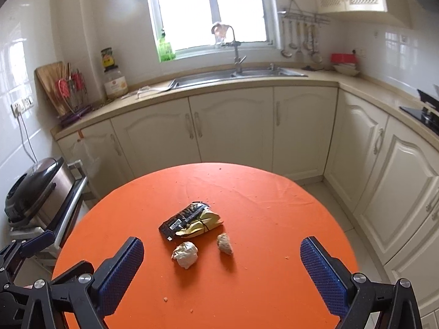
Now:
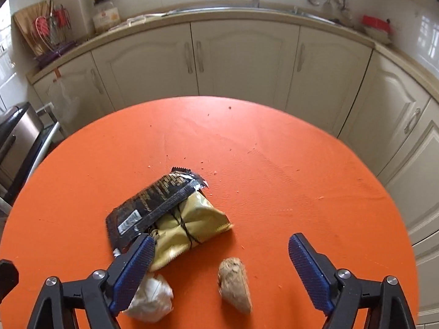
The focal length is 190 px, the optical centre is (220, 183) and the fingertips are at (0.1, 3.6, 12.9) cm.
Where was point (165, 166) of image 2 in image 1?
[188, 201]
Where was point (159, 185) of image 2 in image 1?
[188, 208]
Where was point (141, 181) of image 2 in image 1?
[178, 208]
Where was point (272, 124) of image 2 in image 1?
[244, 175]
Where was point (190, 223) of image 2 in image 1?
[203, 219]
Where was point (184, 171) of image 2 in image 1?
[199, 202]
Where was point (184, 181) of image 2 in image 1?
[200, 205]
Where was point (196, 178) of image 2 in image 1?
[205, 204]
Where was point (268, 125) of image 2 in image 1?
[241, 176]
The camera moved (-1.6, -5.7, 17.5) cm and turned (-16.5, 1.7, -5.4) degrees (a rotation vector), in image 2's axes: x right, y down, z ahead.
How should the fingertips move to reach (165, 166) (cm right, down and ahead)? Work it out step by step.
In image 1: (188, 201)
Lens distortion: too large to triangulate
Depth by eye ≈ 18.1 cm
Right of the camera ≈ -5.4 cm
Down from the camera ≈ -1.7 cm
From the fingertips = (right, down, depth) - fingertips = (-5.4, -1.7, 18.1) - (0.1, 3.6, 12.9) = (-5.5, -5.3, 5.2) cm
If I closed now, would that point be between the fingertips? no
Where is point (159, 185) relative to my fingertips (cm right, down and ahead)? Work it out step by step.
In image 1: (188, 208)
Lens distortion: small
Without the rotation = (188, 208) rotated by (16.5, -1.7, 5.4) degrees = (182, 149)
Shift in y = 149 - 185 = -36 px
Pixels from centre = 149 - 183 = -34 px
Depth = (focal length * move down - pixels from centre * move ahead) / shift = (190 * (-5.7) - (-34) * 17.5) / (-36) = (-1083 - (-595)) / (-36) = -488 / (-36) = 13.6 cm
Right of the camera ≈ -4.5 cm
Down from the camera ≈ 0.2 cm
From the fingertips = (right, down, depth) - fingertips = (-4.5, 0.2, 13.6) - (0.1, 3.6, 12.9) = (-4.6, -3.4, 0.7) cm
If I closed now, would that point be between the fingertips? no
